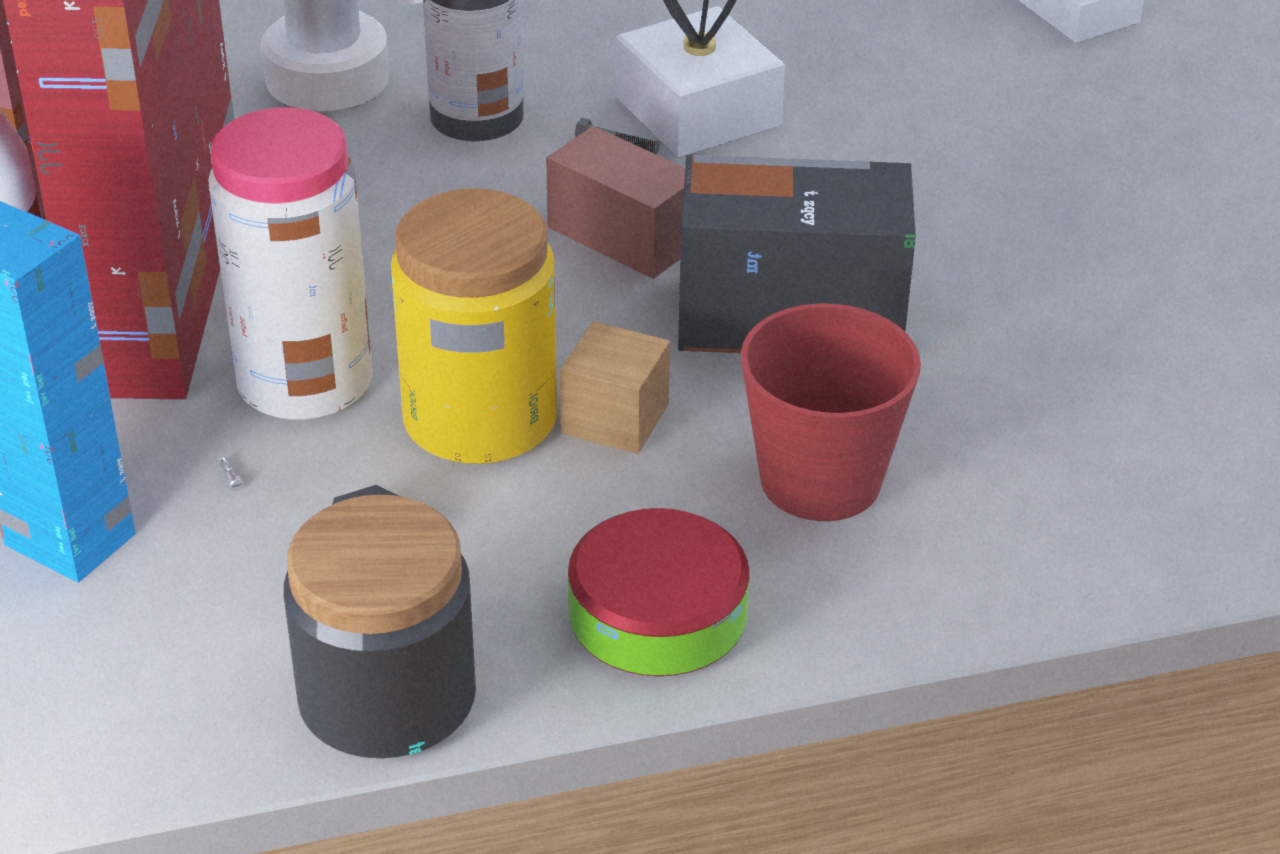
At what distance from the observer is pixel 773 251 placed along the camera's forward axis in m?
1.190

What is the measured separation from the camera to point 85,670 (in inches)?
41.55

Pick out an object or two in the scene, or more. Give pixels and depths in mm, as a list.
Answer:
- bolt (233, 478): 1145 mm
- cube (615, 387): 1150 mm

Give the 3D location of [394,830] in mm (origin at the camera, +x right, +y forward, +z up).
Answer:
(-218, 2021, -358)

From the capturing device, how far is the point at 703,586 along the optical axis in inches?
41.39

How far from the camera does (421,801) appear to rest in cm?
101.8

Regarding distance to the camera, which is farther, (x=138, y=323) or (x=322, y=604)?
(x=138, y=323)

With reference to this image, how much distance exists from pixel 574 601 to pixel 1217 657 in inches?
12.39

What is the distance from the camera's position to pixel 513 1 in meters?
1.344

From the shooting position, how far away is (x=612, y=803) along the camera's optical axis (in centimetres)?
204.7

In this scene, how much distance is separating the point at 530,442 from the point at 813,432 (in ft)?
0.522

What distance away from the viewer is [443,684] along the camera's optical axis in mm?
996

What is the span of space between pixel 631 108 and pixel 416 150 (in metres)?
0.137

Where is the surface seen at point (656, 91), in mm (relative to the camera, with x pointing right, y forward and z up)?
(10, 1372, 202)

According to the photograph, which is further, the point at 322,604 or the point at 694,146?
the point at 694,146

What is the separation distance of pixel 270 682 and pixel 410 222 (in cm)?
23.5

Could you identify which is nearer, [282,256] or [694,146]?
[282,256]

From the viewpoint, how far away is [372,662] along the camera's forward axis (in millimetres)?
968
